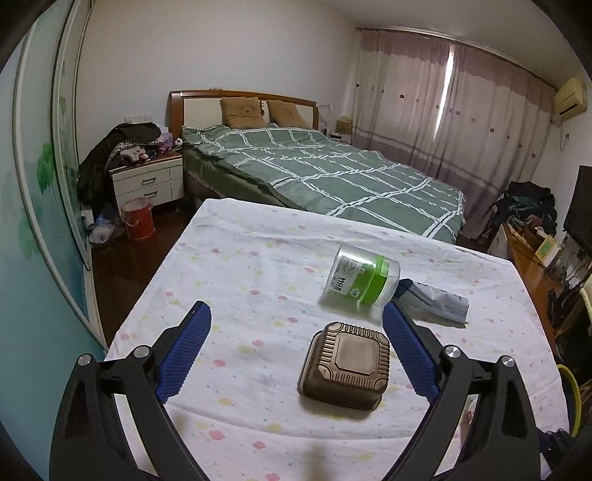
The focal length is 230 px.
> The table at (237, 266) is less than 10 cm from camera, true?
no
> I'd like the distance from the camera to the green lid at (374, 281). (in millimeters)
216
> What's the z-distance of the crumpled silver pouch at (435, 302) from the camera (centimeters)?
22.4
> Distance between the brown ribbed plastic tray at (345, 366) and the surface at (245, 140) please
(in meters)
1.827
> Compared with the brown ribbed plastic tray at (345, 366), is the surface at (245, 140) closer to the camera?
no
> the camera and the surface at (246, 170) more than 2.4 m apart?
no
